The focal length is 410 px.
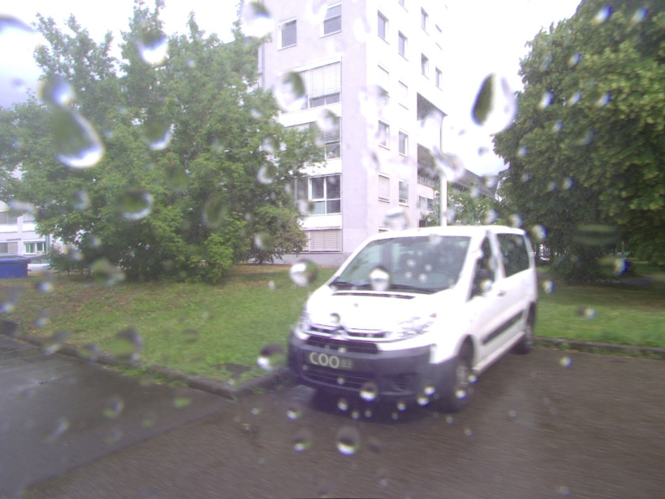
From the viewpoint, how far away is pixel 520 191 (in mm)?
20316

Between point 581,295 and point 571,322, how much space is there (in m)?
6.95

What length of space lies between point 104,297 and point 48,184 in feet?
10.1

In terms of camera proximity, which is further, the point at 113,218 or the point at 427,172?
the point at 427,172

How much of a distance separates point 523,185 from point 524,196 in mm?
1266

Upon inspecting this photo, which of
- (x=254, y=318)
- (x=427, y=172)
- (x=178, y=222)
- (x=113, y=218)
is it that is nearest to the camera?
(x=254, y=318)

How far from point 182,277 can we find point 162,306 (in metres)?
2.47

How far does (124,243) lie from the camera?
1103 centimetres

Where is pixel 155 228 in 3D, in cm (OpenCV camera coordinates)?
(-474, -52, 1097)

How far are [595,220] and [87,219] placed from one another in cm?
1536

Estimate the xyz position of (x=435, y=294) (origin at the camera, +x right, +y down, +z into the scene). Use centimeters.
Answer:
(103, 43, 405)

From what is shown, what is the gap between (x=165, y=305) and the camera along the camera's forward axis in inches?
358

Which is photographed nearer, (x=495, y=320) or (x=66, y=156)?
(x=495, y=320)

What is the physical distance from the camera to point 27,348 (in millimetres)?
7224

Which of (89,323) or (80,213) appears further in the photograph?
(80,213)

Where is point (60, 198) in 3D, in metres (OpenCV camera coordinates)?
(-7.02, -1.26, 10.63)

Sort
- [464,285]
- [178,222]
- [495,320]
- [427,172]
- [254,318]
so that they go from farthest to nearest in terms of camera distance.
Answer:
[427,172] → [178,222] → [254,318] → [495,320] → [464,285]

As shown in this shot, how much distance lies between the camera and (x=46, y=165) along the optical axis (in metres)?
11.4

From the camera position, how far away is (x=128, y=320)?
8.15m

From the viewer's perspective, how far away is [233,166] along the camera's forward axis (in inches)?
406

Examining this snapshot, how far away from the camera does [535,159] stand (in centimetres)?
1433

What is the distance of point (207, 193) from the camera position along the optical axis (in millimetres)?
11946

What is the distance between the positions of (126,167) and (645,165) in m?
12.7
